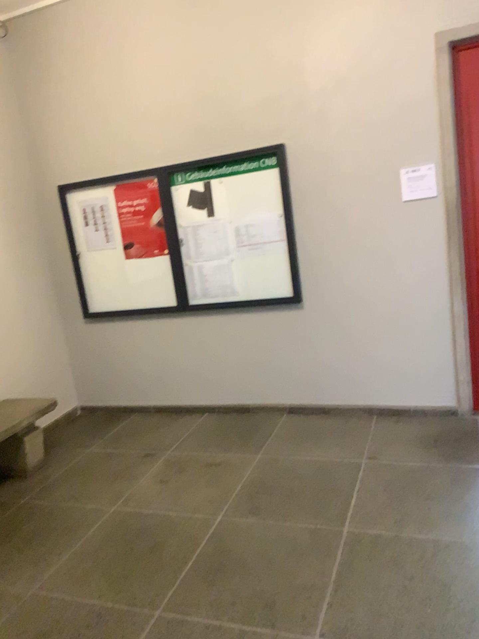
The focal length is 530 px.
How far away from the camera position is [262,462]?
338cm

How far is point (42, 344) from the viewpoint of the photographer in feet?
14.7

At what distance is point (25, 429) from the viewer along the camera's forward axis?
11.8ft

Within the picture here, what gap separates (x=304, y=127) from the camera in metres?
3.61

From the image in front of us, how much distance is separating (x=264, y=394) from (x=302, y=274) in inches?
39.5

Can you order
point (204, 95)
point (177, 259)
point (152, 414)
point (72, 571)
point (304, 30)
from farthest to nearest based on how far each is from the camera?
point (152, 414) > point (177, 259) > point (204, 95) > point (304, 30) > point (72, 571)

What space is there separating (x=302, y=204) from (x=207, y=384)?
163cm

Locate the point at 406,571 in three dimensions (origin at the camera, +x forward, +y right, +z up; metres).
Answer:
(2.25, 0.72, -1.10)

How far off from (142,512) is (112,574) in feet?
1.71

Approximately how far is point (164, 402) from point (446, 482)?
239cm

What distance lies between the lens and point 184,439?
3877 mm

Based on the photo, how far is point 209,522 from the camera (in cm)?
281

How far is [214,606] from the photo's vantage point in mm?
2211

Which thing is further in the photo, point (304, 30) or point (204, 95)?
point (204, 95)

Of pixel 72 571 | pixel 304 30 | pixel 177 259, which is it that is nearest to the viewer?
pixel 72 571

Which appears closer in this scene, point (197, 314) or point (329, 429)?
point (329, 429)

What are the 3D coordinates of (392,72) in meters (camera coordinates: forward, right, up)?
(3.35, 0.97, 1.52)

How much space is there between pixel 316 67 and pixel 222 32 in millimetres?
739

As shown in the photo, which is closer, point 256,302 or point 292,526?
point 292,526

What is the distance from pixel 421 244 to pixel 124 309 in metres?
2.39

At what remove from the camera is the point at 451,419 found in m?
3.58

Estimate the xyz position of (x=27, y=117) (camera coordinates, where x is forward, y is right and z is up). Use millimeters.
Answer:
(4312, -1720, 1591)

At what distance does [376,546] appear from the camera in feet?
7.98
